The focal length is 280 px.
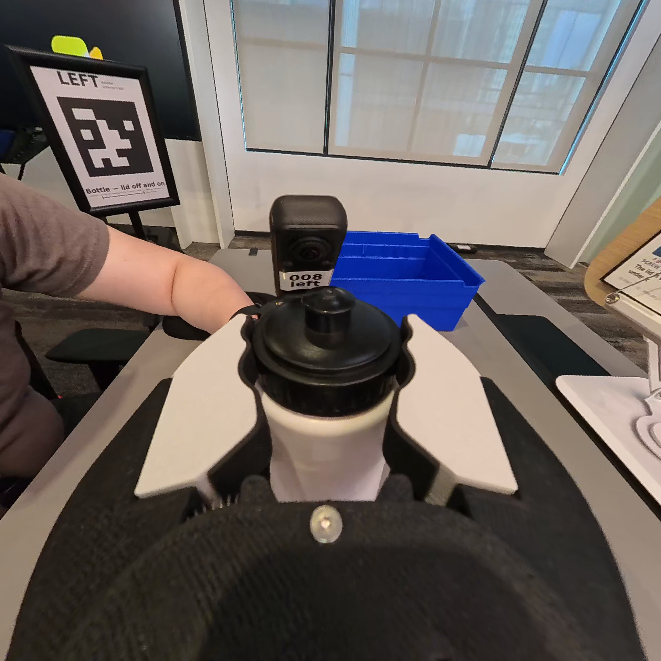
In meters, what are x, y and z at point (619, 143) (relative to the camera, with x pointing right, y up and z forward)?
(2.449, 1.583, 2.350)

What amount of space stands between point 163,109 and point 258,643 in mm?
1538

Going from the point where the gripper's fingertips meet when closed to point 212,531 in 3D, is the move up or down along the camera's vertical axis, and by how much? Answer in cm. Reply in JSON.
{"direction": "down", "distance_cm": 4.2}

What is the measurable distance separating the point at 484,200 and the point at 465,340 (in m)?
2.95

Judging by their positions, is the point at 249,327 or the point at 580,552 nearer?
the point at 580,552

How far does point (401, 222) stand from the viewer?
2849 millimetres

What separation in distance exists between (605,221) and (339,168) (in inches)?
104.27

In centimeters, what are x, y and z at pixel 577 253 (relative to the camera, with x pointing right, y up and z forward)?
(239.6, 74.4, 269.4)

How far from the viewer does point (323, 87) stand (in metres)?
2.25

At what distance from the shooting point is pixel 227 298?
0.38 meters

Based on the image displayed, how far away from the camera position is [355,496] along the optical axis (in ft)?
0.45

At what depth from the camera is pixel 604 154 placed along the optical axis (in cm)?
247.1

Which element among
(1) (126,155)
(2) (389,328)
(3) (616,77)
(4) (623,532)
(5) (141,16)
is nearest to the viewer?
(2) (389,328)

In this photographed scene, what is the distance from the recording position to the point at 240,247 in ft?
8.58

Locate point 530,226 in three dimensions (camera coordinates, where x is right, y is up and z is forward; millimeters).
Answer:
(2100, 1096, 2909)

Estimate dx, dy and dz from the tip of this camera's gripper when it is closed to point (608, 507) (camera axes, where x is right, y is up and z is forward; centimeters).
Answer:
(26.6, -17.4, 11.8)

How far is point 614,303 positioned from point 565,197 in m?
3.44

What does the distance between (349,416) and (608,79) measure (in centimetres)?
372.3

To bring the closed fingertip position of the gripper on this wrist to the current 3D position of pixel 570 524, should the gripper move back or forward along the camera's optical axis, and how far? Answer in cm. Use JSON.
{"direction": "back", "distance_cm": 9.2}

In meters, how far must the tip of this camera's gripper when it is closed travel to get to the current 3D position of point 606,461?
0.37

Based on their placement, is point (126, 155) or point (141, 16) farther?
point (141, 16)

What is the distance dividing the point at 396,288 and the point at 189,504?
1.252 feet

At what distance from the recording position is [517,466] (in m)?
0.06

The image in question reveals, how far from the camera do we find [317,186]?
2.62m

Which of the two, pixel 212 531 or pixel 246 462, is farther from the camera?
pixel 246 462

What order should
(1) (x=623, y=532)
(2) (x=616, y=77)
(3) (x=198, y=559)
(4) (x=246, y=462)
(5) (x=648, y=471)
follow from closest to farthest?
(3) (x=198, y=559) → (4) (x=246, y=462) → (1) (x=623, y=532) → (5) (x=648, y=471) → (2) (x=616, y=77)

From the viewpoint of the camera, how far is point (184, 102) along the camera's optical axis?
3.573ft
